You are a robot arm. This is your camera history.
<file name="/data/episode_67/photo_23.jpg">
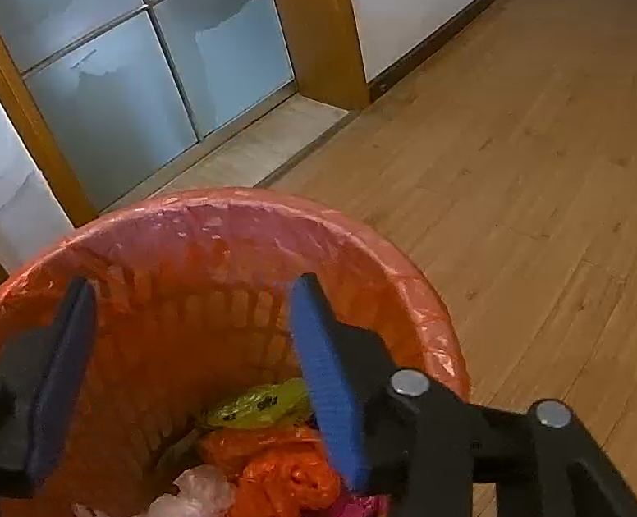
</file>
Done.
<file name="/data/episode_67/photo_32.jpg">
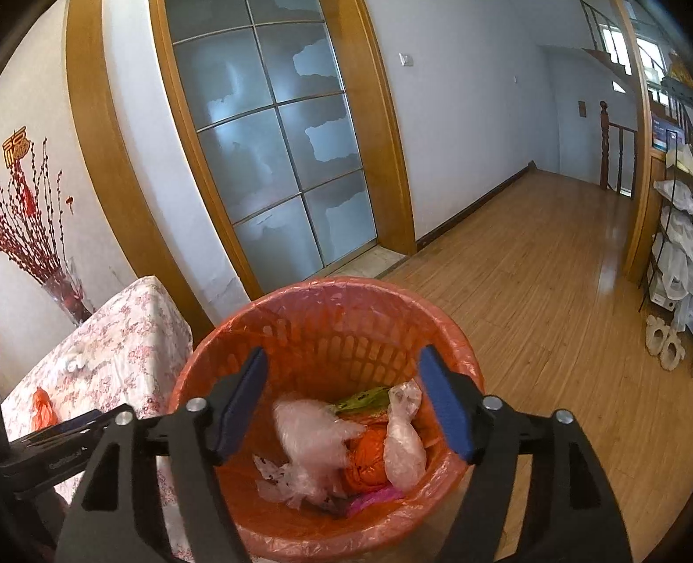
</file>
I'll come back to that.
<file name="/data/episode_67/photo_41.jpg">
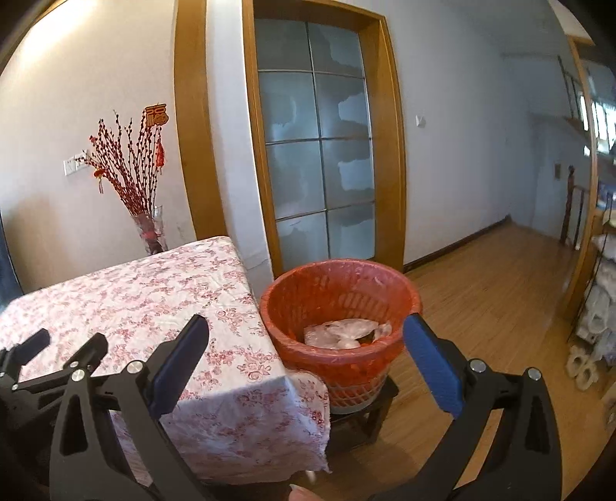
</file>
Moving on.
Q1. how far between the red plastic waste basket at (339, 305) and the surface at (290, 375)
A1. 0.31 m.

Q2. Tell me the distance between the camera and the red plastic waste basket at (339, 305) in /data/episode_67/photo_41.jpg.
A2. 0.56 m.

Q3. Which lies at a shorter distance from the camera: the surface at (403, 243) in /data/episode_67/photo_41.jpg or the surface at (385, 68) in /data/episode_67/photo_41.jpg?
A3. The surface at (385, 68) in /data/episode_67/photo_41.jpg.

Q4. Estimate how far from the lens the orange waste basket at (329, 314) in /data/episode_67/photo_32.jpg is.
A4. 0.33 m.

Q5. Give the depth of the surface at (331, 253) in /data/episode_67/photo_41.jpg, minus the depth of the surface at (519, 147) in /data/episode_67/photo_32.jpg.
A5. -0.46 m.

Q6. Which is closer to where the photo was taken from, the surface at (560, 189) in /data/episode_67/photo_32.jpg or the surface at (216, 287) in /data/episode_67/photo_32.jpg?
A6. The surface at (216, 287) in /data/episode_67/photo_32.jpg.

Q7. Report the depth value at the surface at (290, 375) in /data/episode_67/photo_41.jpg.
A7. 0.26 m.

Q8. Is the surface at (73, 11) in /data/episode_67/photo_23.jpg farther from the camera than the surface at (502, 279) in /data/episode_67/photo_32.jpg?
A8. No.

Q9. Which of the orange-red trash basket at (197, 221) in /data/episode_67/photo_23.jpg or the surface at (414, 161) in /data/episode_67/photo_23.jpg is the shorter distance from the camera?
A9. The orange-red trash basket at (197, 221) in /data/episode_67/photo_23.jpg.

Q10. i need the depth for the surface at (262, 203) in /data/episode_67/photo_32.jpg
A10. 1.30 m.

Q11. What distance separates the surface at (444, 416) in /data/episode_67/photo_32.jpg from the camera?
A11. 0.08 m.

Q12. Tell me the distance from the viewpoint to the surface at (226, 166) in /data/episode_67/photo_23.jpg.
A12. 1.59 m.

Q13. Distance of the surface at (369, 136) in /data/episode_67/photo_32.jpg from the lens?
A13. 1.38 m.

